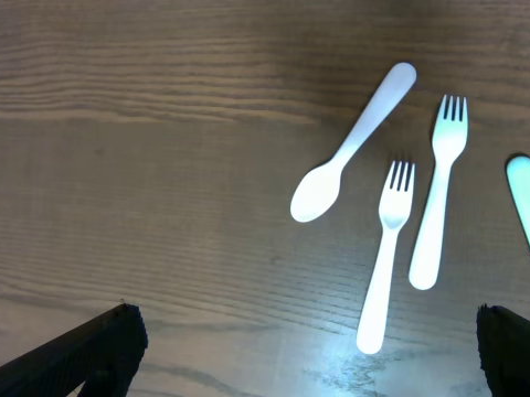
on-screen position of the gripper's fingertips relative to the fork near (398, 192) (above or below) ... below
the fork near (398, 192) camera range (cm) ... 30
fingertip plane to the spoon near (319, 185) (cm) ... 21
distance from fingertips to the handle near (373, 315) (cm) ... 22
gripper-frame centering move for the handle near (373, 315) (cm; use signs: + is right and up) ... (6, -15)
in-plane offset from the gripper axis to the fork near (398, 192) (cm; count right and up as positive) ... (8, -5)
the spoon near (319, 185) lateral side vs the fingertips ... right
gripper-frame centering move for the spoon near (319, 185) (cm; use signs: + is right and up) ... (1, -5)
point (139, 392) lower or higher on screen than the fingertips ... lower
